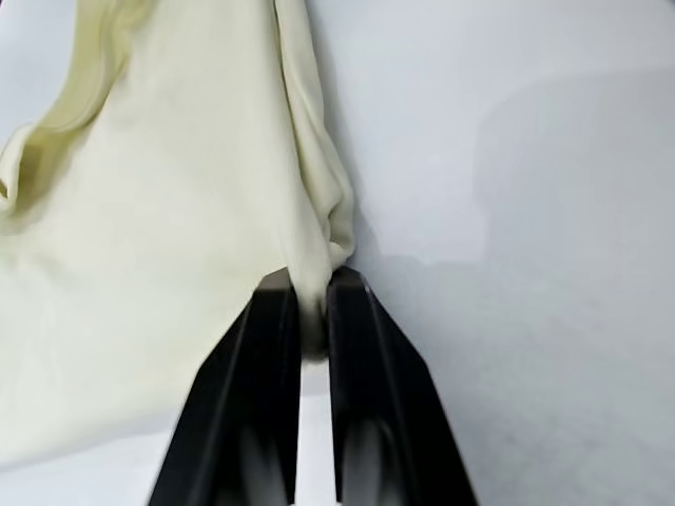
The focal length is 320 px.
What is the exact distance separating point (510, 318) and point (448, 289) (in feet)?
0.054

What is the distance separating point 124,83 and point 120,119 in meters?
0.022

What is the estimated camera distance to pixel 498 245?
0.083 meters

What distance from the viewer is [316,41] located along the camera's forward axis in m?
0.111

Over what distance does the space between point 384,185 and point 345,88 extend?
0.037m

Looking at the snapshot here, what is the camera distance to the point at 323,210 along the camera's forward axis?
3.48 inches

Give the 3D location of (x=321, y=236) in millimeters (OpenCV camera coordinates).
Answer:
(-4, -8, 84)

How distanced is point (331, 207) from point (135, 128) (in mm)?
130

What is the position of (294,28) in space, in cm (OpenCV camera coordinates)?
(-1.4, -7.9, 10.6)

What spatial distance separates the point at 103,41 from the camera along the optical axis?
6.80 inches

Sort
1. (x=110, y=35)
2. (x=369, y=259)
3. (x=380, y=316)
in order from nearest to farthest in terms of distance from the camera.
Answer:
(x=380, y=316)
(x=369, y=259)
(x=110, y=35)

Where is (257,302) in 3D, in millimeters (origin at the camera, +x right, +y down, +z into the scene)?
(-17, 8, 70)

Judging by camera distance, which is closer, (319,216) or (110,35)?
(319,216)

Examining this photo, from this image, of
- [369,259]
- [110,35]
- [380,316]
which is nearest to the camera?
[380,316]

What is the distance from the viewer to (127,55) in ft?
0.562

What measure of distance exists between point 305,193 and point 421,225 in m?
0.035

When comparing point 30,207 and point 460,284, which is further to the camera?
point 30,207

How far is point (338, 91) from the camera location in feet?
0.351

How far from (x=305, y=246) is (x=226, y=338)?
29mm

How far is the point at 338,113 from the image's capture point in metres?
0.106

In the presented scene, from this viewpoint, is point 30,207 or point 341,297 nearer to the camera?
point 341,297

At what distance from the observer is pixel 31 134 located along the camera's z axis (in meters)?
0.182

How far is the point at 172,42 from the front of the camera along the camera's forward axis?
156 millimetres
